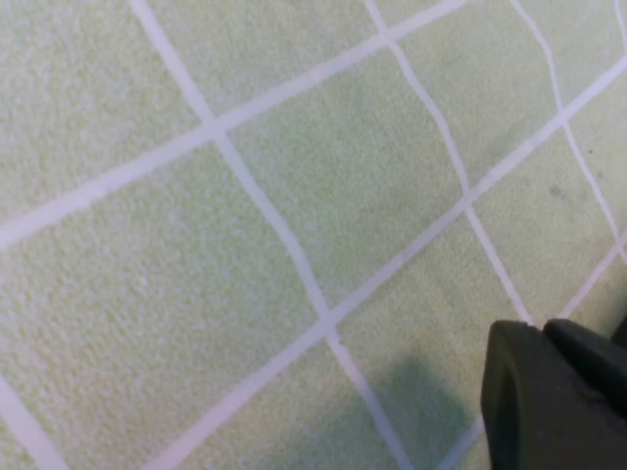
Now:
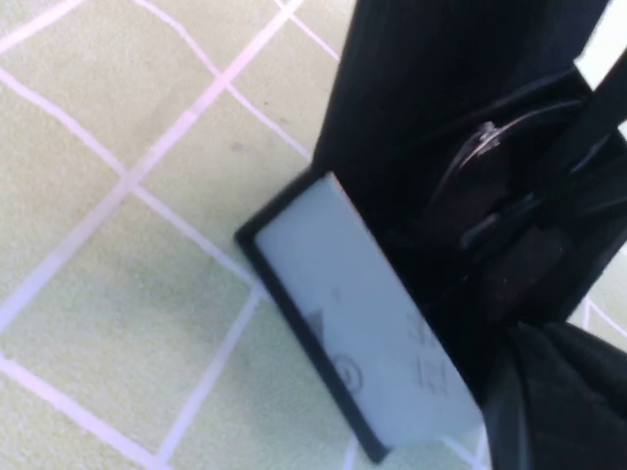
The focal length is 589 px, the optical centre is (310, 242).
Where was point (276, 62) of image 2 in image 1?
[609, 109]
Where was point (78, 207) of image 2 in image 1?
[426, 214]
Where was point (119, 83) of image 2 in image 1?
[486, 97]
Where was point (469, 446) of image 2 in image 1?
out of view
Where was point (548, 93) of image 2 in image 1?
out of view
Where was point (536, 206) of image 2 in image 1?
out of view
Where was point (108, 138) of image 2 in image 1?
[464, 152]
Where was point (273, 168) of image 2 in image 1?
[578, 223]
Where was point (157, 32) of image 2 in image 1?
[528, 51]
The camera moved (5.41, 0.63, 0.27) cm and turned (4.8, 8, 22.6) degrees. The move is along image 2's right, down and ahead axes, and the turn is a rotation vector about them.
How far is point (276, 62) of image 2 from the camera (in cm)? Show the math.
Same point in image 1: (609, 109)
Lens distortion: small
Corrected for the turn = (609, 109) rotated by (-4.8, -8, -22.6) degrees = (451, 83)
Shift in x = 451 - 276 = 175 px
Pixels from centre = 451 - 310 = 141 px
Depth = (focal length * move right - pixels from centre * move ahead) / shift = (589 * 5.41 - 141 * 0.27) / 175 = (3186.49 - 38.07) / 175 = 3148.42 / 175 = 18.0 cm
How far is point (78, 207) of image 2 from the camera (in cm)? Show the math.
Same point in image 1: (426, 214)
Lens distortion: small
Corrected for the turn = (426, 214) rotated by (-4.8, -8, -22.6) degrees = (334, 236)
Shift in x = 334 - 78 = 256 px
Pixels from centre = 334 - 310 = 24 px
Depth = (focal length * move right - pixels from centre * move ahead) / shift = (589 * 5.41 - 24 * 0.27) / 256 = (3186.49 - 6.48) / 256 = 3180.01 / 256 = 12.4 cm
